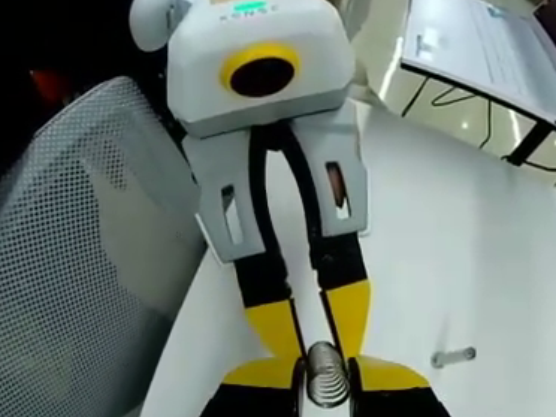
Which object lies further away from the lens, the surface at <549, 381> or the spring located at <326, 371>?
The farther one is the surface at <549, 381>.
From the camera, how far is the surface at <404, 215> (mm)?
333 mm, roughly.
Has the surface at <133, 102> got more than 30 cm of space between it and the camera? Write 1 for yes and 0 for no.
0
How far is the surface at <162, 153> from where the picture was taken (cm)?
24.8 cm from the camera.
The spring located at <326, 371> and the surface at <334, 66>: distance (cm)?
Close to 11.7 cm.
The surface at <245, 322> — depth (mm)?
269 mm, roughly.
